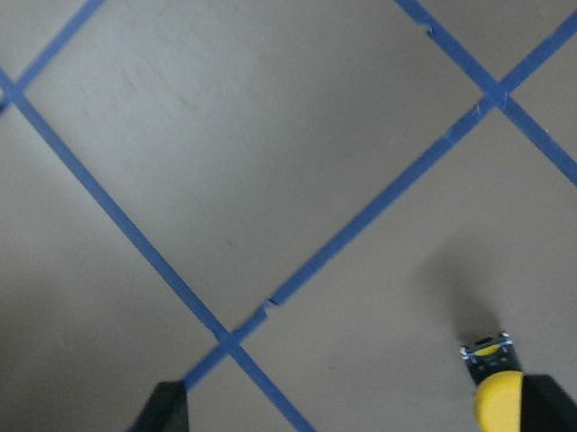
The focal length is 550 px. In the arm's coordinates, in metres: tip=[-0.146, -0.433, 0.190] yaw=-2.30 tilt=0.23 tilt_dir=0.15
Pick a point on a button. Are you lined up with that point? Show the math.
Button: pixel (496, 400)
Spot straight below the gripper: (383, 291)
Error right in the picture ≈ 0.062 m
Error up in the picture ≈ -0.052 m
Picture right, in the arm's axes = (cos(yaw), sin(yaw)) = (cos(-2.30), sin(-2.30)) = (-0.666, -0.746)
Picture up, in the arm's axes = (-sin(yaw), cos(yaw)) = (0.746, -0.666)
Move = error right × picture right + error up × picture up = 0.062 × (-0.666, -0.746) + (-0.052) × (0.746, -0.666) = (-0.080, -0.012) m
Target = tip + move = (-0.146, -0.433) + (-0.080, -0.012) = (-0.226, -0.445) m
Length of the move = √((-0.080)² + (-0.012)²) = 0.081 m
Lined up (within 0.02 m)? 0.081 ≥ 0.02, so no
